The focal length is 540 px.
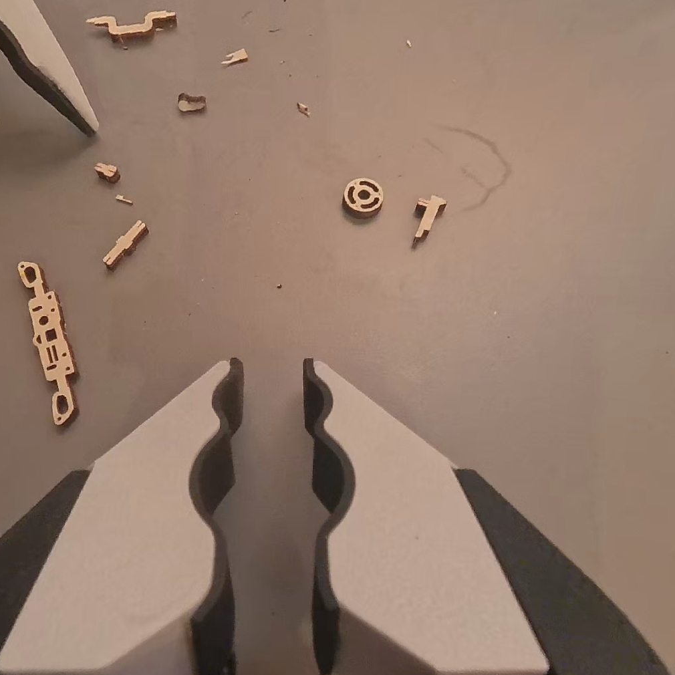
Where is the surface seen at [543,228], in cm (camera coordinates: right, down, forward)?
(6.4, -3.2, 18.8)

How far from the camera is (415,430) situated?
0.157 metres

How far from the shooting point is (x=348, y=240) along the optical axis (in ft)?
0.599

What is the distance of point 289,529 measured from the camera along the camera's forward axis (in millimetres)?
142

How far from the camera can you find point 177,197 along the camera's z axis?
0.185 metres

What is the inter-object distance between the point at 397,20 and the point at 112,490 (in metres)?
0.206

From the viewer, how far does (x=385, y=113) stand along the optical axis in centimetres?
20.5

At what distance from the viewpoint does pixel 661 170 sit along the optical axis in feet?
0.656

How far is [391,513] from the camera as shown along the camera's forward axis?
0.084 metres

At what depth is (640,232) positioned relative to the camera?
189 millimetres

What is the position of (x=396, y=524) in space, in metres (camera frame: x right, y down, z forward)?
(0.009, 0.029, 0.081)

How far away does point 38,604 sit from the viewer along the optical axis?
62 mm

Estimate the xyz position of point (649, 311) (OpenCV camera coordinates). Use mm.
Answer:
(93, -6, 178)
